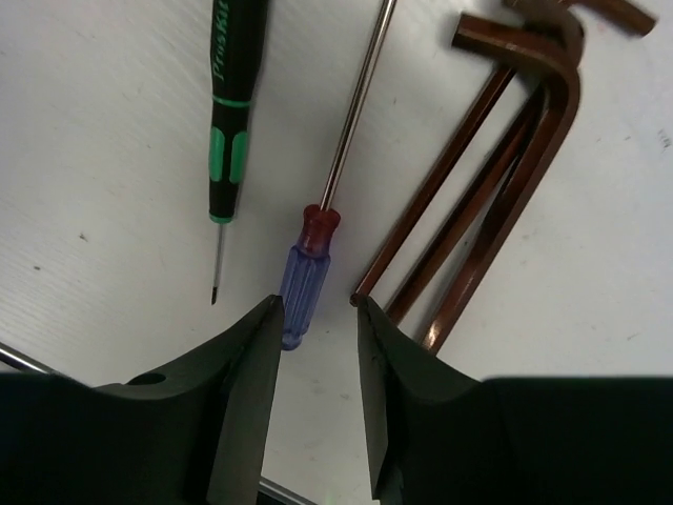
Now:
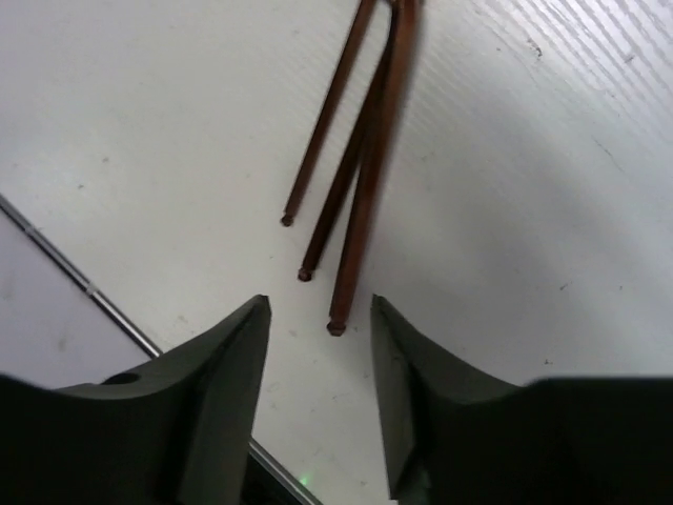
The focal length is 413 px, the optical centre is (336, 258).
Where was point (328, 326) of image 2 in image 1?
hidden
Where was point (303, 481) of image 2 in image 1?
out of view
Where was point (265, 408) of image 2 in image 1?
[301, 462]
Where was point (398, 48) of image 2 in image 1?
[532, 138]
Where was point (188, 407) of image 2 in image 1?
on the gripper
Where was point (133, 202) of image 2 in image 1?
[128, 285]
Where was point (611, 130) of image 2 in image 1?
out of view
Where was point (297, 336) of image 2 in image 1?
[348, 399]
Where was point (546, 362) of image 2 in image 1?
hidden
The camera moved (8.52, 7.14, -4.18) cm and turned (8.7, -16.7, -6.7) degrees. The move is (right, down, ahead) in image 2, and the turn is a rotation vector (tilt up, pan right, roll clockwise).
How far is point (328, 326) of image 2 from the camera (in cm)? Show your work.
Same point in image 1: hidden, so can't triangulate
Depth by eye ≈ 23.3 cm
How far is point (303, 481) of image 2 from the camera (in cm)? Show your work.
Same point in image 1: out of view, so can't triangulate
Depth by eye ≈ 30.9 cm
